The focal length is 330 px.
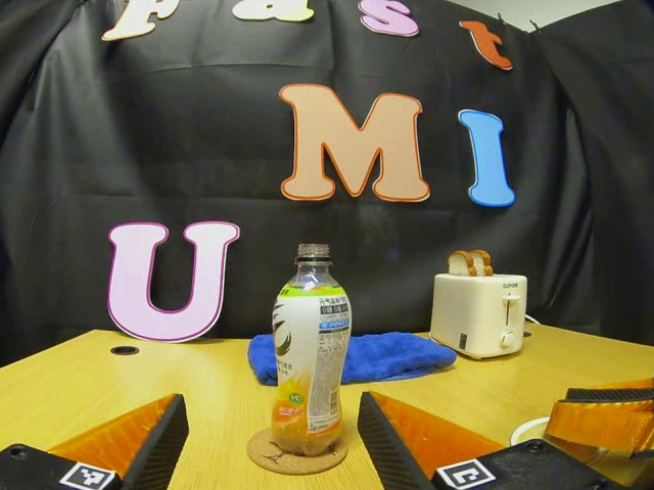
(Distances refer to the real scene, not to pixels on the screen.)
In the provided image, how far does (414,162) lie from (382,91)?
22.8 cm

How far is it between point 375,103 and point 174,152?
49.2 cm

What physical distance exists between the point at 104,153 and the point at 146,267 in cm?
32.5

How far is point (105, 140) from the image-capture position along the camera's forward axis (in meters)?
0.59

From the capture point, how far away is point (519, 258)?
74.7cm

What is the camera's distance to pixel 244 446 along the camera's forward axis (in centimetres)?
24.2

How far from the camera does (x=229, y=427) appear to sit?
277 mm

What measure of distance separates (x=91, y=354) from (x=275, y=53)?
2.875 feet

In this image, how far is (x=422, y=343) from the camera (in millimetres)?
492

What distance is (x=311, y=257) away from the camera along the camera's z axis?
0.786 ft

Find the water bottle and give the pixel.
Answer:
(311, 352)

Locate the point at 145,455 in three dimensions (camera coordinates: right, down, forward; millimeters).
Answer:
(-57, 80, 74)

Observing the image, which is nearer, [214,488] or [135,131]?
[214,488]

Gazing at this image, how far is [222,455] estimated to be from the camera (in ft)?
0.72

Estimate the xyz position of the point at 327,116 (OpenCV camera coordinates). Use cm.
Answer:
(1.1, -33.2, 69.5)

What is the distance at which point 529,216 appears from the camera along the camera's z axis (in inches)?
29.83

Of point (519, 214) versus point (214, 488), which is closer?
point (214, 488)

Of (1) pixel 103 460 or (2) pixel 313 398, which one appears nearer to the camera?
(1) pixel 103 460
